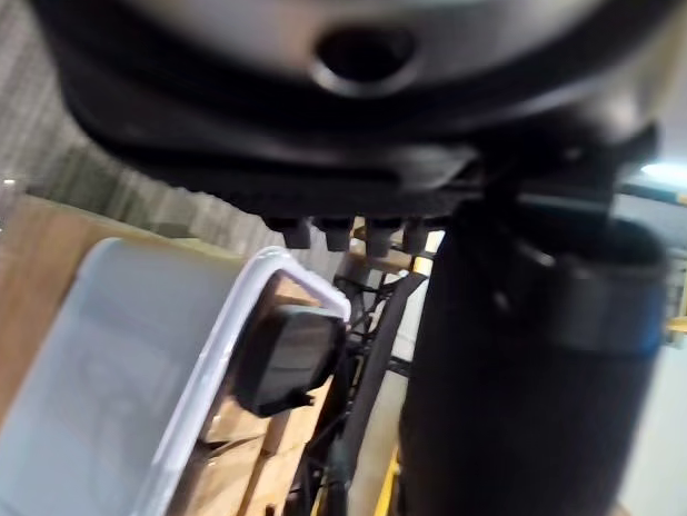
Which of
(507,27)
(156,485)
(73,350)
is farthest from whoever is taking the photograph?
(73,350)

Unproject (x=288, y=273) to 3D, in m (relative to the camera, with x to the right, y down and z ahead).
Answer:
(-0.079, 0.022, 0.478)

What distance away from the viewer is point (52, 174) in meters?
0.67

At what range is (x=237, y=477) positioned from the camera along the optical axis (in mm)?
483

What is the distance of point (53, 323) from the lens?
52.4 centimetres

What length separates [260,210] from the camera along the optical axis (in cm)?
8.4

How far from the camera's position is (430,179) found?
2.19 inches

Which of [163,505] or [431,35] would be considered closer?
[431,35]

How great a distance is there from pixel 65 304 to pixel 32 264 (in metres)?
0.12

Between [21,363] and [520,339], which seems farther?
[21,363]

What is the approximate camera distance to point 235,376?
38.8 centimetres

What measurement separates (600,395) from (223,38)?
0.07 metres

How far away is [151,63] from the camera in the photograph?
46 mm

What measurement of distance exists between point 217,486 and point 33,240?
19.88 inches

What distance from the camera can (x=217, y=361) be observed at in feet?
1.25

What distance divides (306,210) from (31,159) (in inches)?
31.67

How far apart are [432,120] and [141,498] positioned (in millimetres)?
489

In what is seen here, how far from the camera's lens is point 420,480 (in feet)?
0.20

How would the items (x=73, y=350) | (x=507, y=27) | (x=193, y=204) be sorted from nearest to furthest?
(x=507, y=27) < (x=73, y=350) < (x=193, y=204)

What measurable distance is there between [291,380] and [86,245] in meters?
0.40

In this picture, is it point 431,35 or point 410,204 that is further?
point 410,204

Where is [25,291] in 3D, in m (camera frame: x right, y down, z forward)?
(-0.524, 0.057, 0.566)

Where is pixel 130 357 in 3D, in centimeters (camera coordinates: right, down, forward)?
(-27.4, 12.9, 43.5)
